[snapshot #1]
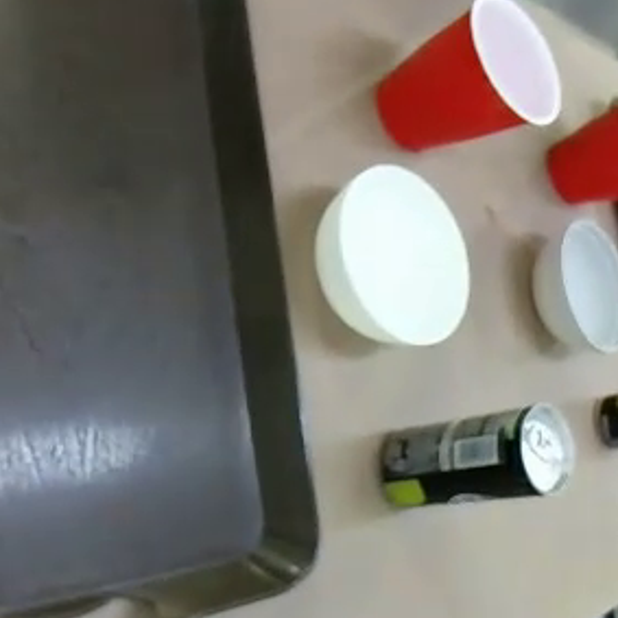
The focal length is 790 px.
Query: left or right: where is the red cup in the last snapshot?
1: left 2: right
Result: 2
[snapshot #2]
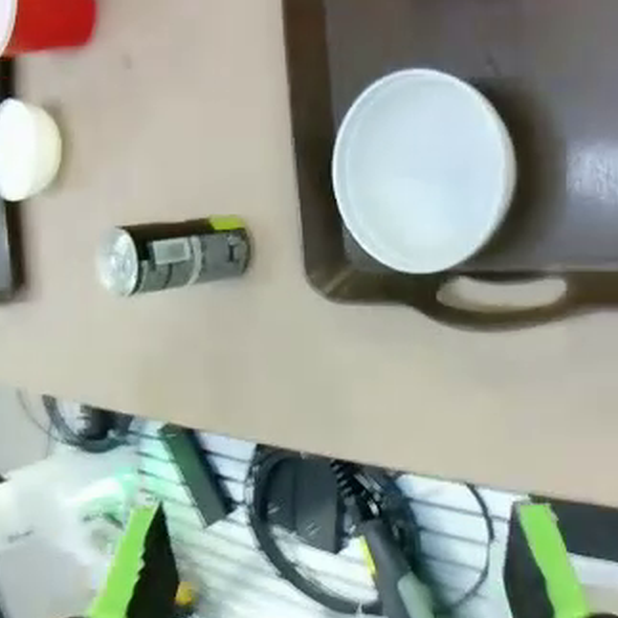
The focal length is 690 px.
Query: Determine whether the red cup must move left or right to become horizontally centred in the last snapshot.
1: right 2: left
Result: 1
